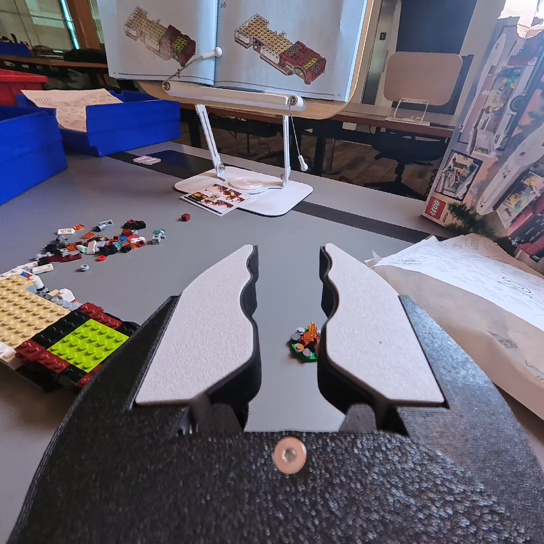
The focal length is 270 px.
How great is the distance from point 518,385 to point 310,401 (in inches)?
6.21

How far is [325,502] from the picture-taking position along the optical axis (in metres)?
0.044

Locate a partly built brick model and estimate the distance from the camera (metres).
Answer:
(36,323), 0.223 metres

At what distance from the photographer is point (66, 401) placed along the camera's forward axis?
196 mm

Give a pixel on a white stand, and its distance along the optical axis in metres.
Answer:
(250, 184), 0.506 metres

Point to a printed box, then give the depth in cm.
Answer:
(540, 137), 28.9 cm

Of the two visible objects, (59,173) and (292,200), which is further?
(59,173)

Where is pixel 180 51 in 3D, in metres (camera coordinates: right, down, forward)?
(-0.123, -0.300, 0.369)

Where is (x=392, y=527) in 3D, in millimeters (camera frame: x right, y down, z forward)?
(18, 39, 41)

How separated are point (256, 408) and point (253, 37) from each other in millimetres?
426

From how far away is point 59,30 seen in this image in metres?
4.831

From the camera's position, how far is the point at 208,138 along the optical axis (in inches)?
18.96

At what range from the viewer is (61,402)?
0.195m

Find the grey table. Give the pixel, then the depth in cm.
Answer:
(281, 232), 39.1 cm

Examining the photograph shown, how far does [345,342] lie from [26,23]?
7431 millimetres

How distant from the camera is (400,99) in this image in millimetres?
1405

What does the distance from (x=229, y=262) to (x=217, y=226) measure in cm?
29.8

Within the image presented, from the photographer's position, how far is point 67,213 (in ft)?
1.341

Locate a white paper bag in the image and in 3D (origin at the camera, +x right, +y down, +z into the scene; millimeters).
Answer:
(512, 312), at (180, 30, 191)

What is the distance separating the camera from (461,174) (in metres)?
0.379

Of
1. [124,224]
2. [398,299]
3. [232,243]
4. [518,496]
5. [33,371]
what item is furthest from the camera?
[124,224]

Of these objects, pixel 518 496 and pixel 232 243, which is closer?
pixel 518 496
